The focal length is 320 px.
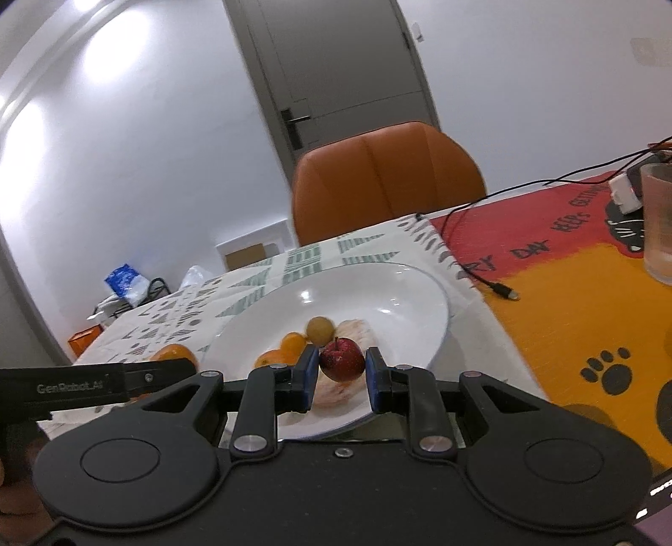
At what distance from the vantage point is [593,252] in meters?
0.256

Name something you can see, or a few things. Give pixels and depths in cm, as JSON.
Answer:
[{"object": "small red fruit", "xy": [341, 359], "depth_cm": 12.5}]

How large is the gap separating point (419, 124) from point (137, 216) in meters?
1.727

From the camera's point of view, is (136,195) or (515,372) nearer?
(515,372)

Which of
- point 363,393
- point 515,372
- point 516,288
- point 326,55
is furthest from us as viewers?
point 326,55

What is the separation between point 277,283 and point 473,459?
0.392 meters

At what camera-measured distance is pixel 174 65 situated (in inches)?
52.10

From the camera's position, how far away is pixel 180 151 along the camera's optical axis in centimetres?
153.8

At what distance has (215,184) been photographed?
1625 mm

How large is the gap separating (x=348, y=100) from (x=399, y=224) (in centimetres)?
127.2

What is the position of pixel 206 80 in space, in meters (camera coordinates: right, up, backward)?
(-0.708, 1.045, -1.385)

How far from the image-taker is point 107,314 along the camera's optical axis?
1.741 meters

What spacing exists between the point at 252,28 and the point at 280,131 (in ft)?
2.098

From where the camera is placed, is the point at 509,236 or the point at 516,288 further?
the point at 509,236

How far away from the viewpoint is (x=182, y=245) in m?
1.756

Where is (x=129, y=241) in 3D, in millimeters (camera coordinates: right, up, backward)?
(-1338, 206, -1730)

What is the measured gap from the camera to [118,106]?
54.35 inches

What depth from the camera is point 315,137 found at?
153.9 cm
